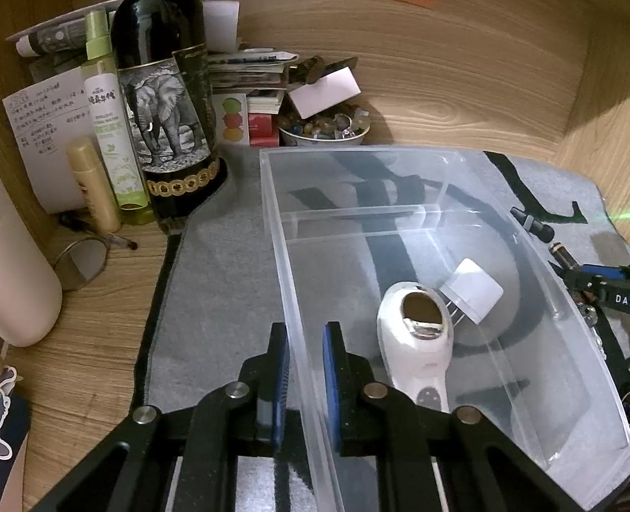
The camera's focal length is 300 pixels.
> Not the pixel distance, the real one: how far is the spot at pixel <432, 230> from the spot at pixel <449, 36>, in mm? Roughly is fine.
280 millimetres
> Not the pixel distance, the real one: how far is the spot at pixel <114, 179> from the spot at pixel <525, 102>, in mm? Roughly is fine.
579 millimetres
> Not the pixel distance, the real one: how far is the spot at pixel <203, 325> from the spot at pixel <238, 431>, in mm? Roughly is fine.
137 millimetres
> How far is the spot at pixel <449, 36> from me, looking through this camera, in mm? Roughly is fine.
297 millimetres
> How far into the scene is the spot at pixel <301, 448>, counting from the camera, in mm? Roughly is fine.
140 millimetres
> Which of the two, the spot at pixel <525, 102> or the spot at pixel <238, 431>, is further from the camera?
the spot at pixel <525, 102>
